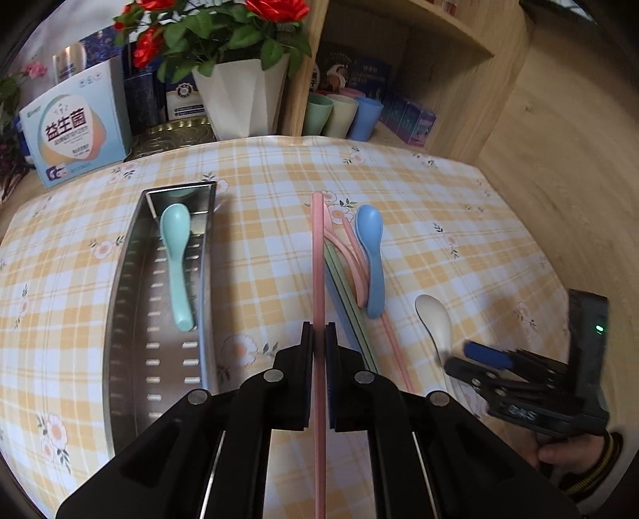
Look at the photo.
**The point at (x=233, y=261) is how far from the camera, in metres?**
0.246

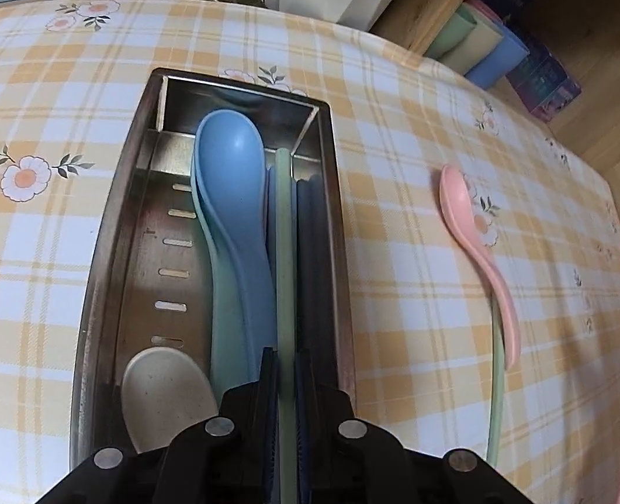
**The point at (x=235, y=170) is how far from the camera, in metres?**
0.169

